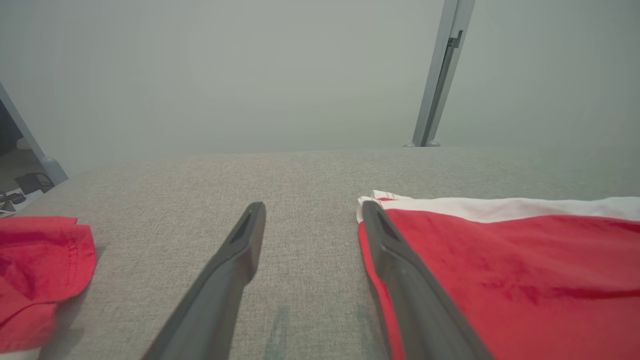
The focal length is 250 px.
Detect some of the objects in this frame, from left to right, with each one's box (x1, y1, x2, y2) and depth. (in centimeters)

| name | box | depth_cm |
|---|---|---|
| red cloth | [359, 210, 640, 360] | 14.0 |
| grey metal post | [412, 0, 475, 146] | 51.0 |

